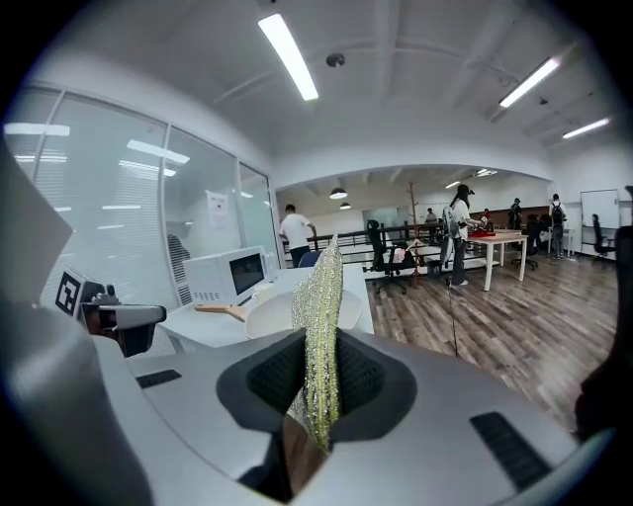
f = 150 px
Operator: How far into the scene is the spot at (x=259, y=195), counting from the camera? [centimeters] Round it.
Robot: Its depth is about 242cm.
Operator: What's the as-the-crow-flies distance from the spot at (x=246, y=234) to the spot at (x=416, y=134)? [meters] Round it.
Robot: Roughly 3.42m.
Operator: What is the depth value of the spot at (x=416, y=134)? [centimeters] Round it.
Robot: That's 204cm.
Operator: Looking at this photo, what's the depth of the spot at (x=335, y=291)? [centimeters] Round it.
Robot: The spot at (x=335, y=291) sits about 10cm away.
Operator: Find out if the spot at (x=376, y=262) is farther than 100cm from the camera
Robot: yes
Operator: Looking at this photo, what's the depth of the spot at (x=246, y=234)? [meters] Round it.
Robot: Around 2.01m.
